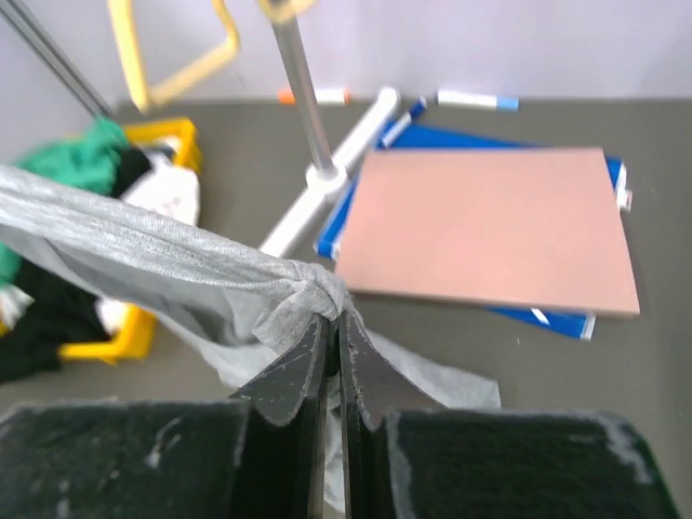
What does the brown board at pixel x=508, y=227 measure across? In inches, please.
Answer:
12.1
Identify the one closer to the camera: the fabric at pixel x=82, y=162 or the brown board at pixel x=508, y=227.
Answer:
brown board
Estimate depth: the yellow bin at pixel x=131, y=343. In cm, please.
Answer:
49.2
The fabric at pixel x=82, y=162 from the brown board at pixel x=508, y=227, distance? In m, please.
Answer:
0.552
